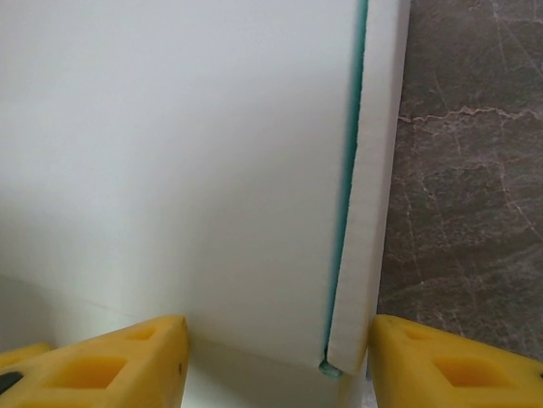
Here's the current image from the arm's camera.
(1) So how far away from us is the box at column 157, row 156 in this picture? [metres]
Solution: 0.101 m
(2) Nearer to camera: the spot at column 531, row 156, or the spot at column 91, row 364?
Solution: the spot at column 91, row 364
(3) Who's closer to the camera, the spot at column 393, row 211 or the spot at column 319, row 346?
Solution: the spot at column 319, row 346
(4) Looking at this photo, what's the depth of the spot at column 462, row 159? [metres]
Solution: 0.107 m
(5) From where this photo was taken, how far away is the spot at column 303, row 38? [metres]
Solution: 0.085 m
(6) From the camera, how far is the spot at column 321, row 172? [metres]
Solution: 0.083 m
